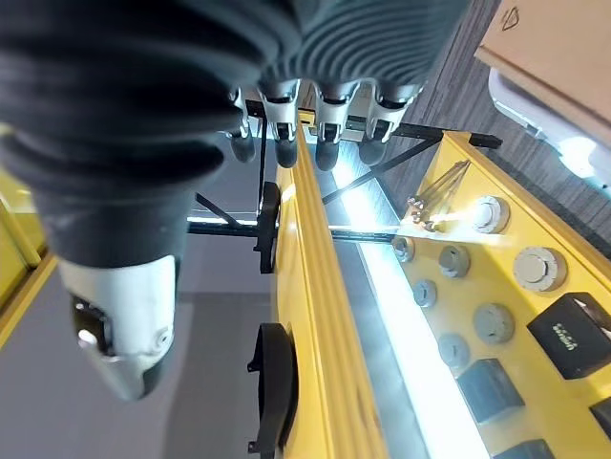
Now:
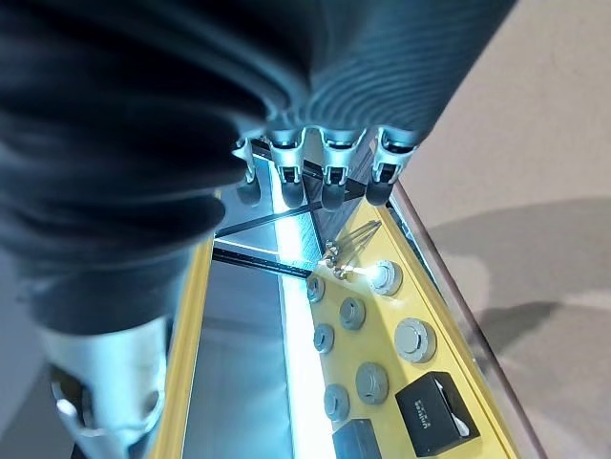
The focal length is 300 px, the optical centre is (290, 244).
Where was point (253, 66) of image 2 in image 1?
on the gripper
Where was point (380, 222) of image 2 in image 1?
[469, 160]
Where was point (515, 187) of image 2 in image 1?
out of view
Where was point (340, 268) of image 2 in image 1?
[429, 220]
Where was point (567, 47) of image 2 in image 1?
out of view
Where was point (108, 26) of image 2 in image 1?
on the gripper
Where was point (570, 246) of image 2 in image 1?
out of view
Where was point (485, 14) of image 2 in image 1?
out of view
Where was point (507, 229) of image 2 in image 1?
out of view
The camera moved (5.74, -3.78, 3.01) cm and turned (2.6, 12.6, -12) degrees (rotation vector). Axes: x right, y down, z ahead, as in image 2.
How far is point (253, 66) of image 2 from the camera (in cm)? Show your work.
Same point in image 1: it moves with the camera, so can't triangulate
Depth by eye ≈ 6.1 cm
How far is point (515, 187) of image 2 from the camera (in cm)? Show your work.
Same point in image 1: out of view, so can't triangulate
Depth by eye ≈ 19.5 cm
